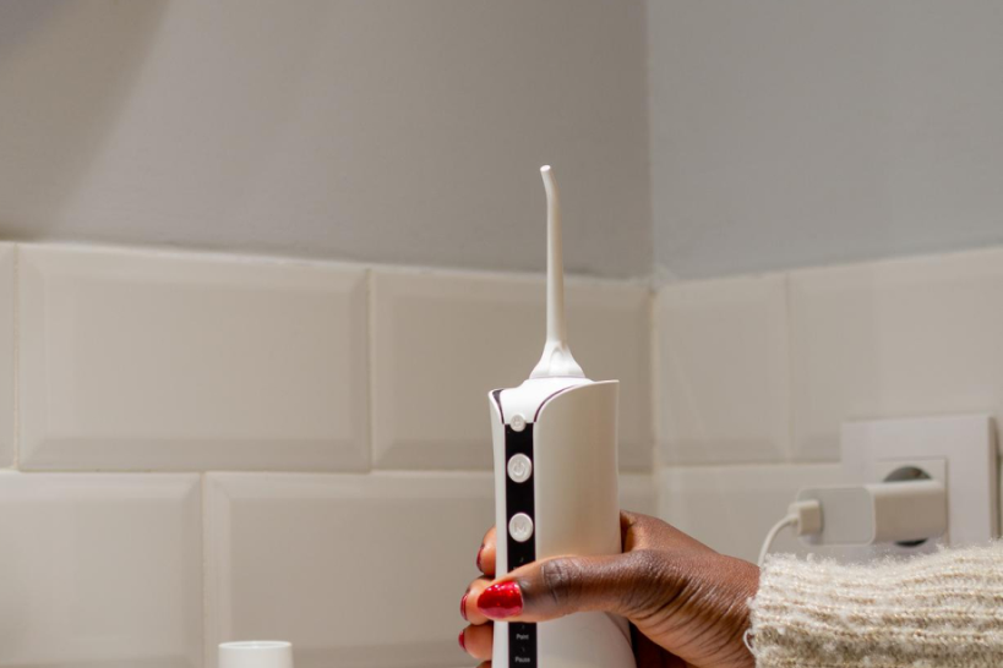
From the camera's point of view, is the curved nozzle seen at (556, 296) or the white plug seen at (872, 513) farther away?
The white plug
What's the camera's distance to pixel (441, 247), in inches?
41 in
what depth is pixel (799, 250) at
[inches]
41 in
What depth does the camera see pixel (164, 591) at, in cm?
93 cm
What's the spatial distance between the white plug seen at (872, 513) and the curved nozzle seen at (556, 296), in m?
0.25 m
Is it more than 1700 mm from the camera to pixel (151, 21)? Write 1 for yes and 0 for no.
0
